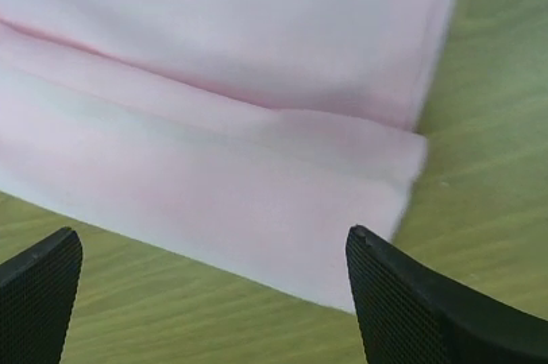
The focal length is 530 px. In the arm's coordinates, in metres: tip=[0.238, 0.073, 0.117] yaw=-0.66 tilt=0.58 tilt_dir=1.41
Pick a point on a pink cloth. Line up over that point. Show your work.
Pink cloth: pixel (169, 43)
Going straight down, the gripper lands at: (286, 133)
Offset right in the picture ≈ -0.056 m
Offset up in the picture ≈ 0.039 m
Picture right, in the arm's axes = (cos(yaw), sin(yaw)) = (cos(-0.66), sin(-0.66)) = (0.790, -0.613)
Picture up, in the arm's axes = (-sin(yaw), cos(yaw)) = (0.613, 0.790)
Move = offset right × picture right + offset up × picture up = -0.056 × (0.790, -0.613) + 0.039 × (0.613, 0.790) = (-0.020, 0.065) m
Target = tip + move = (0.238, 0.073) + (-0.020, 0.065) = (0.218, 0.138) m
Length of the move = √((-0.020)² + 0.065²) = 0.068 m
Lined up already (within 0.02 m)? 0.068 ≥ 0.02, so no
